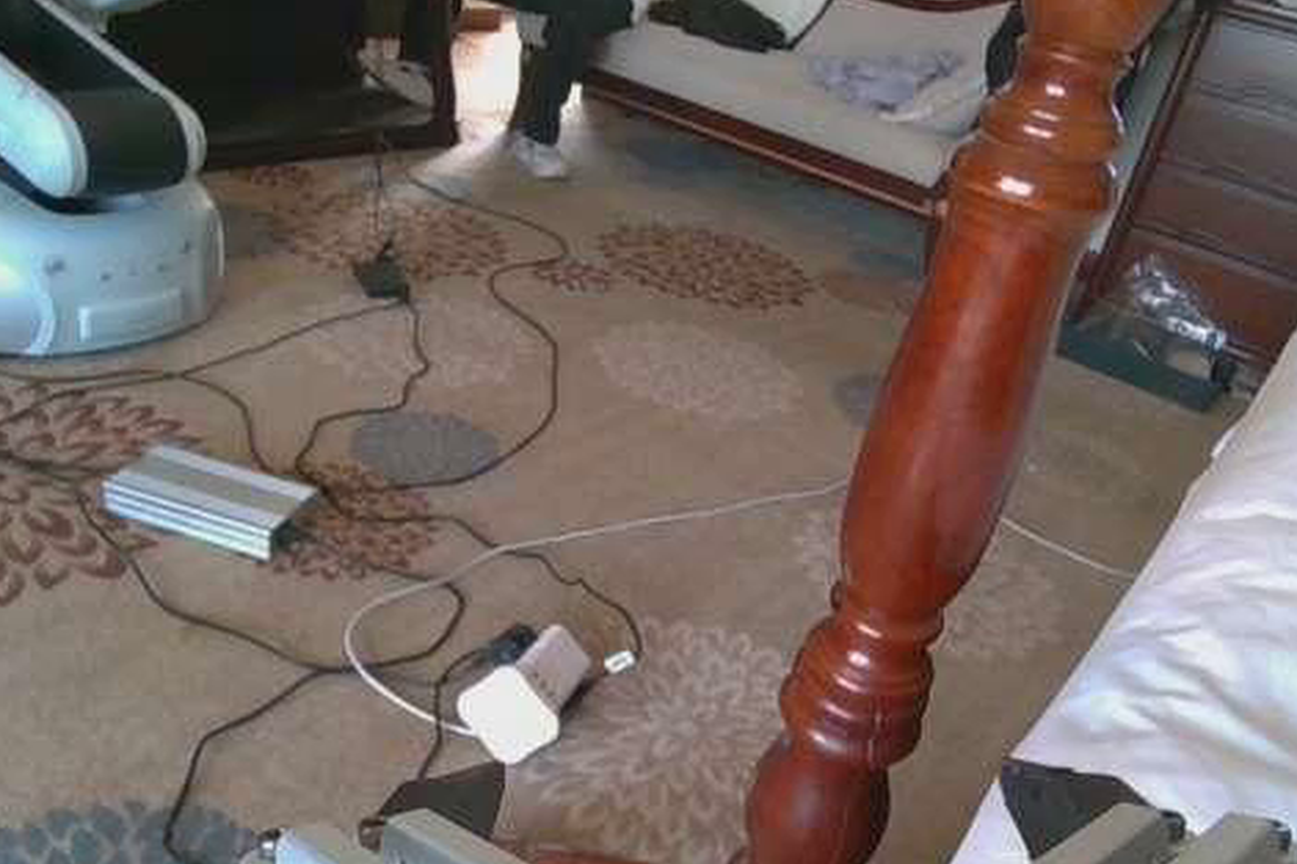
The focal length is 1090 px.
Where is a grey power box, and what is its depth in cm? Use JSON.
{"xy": [211, 501], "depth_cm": 150.3}
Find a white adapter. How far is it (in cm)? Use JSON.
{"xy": [522, 694], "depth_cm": 124.3}
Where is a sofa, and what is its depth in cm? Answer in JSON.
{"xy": [776, 89], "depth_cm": 309.7}
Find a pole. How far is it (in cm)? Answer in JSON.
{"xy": [969, 385], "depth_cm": 62.7}
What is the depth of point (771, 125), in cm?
310.5
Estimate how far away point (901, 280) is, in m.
3.089
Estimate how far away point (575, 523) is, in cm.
173.3
